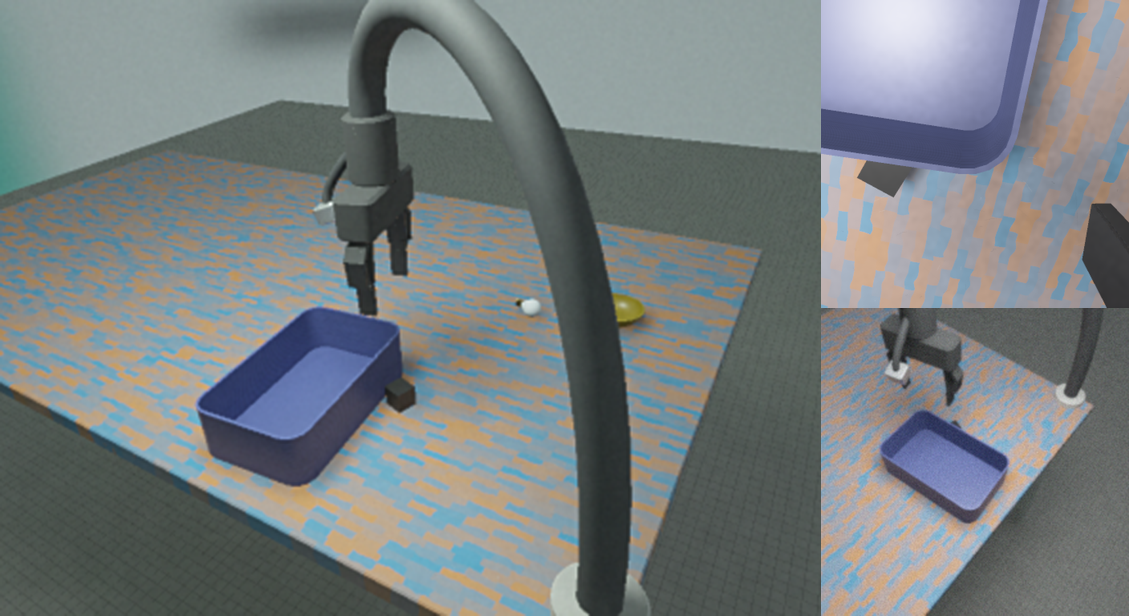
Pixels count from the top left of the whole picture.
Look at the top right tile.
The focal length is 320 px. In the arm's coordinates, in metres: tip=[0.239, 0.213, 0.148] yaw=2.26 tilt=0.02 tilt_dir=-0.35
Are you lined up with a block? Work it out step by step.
Block: pixel (883, 176)
Where the gripper would land: (954, 122)
Gap right in the picture ≈ -0.050 m
Gap up in the picture ≈ -0.034 m
Picture right, in the arm's axes = (cos(yaw), sin(yaw)) = (cos(2.26), sin(2.26)) = (-0.636, 0.772)
Picture up, in the arm's axes = (-sin(yaw), cos(yaw)) = (-0.772, -0.636)
Move = gap right * picture right + gap up * picture up = -0.050 * (-0.636, 0.772) + (-0.034) * (-0.772, -0.636) = (0.058, -0.017) m
Goal = tip + move = (0.239, 0.213) + (0.058, -0.017) = (0.297, 0.196) m
Distance to move = sqrt(0.058^2 + (-0.017)^2) = 0.060 m
Lined up (within 0.02 m)? 0.060 >= 0.02, so no
